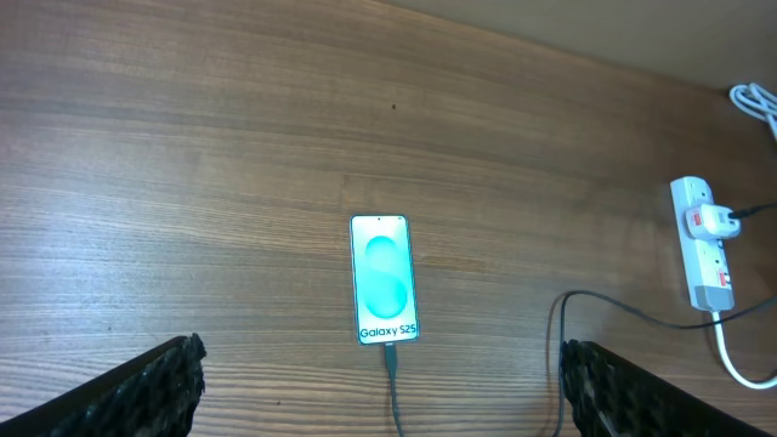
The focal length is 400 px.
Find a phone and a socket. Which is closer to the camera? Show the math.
Phone: pixel (384, 283), depth: about 45.0 cm
Socket: pixel (710, 291), depth: about 55.9 cm
Comparison: 45.0 < 55.9
Closer: phone
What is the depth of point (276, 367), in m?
0.398
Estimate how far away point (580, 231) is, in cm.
55.3
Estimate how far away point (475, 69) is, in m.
0.585
